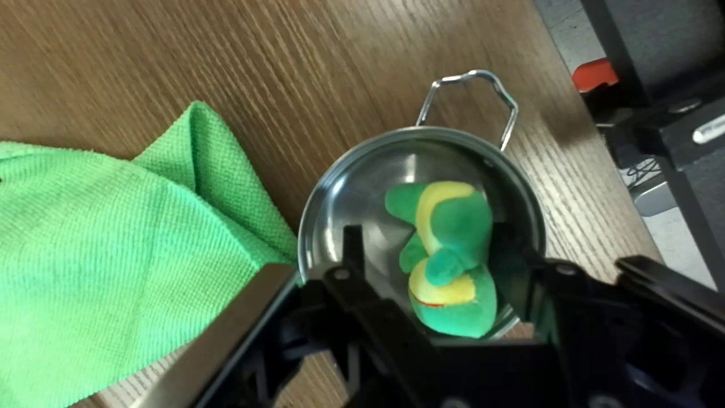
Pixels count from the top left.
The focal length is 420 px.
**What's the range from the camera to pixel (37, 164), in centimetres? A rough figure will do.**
About 19 cm from the camera.

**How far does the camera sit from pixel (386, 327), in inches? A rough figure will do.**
4 in.

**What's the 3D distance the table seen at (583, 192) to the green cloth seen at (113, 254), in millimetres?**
Around 221 mm.

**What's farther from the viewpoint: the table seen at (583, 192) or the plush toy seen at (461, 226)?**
The table, it's more distant.

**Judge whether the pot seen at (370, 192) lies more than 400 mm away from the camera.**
Nope.

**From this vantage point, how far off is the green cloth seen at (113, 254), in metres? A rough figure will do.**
Approximately 0.19 m.

